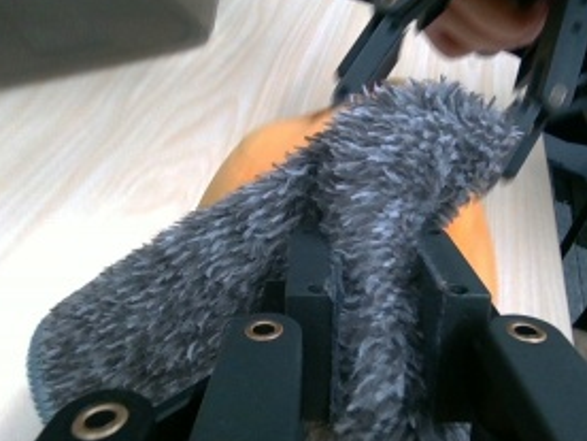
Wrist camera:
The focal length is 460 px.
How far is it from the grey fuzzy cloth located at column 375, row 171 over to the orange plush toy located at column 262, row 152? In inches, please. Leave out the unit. 2.6
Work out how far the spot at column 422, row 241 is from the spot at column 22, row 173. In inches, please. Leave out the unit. 9.1
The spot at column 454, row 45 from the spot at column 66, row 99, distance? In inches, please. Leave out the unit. 9.0
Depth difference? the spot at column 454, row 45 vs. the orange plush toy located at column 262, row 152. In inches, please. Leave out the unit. 2.9
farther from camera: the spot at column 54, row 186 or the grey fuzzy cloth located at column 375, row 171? spot at column 54, row 186
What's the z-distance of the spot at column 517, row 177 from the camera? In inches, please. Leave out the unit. 12.8
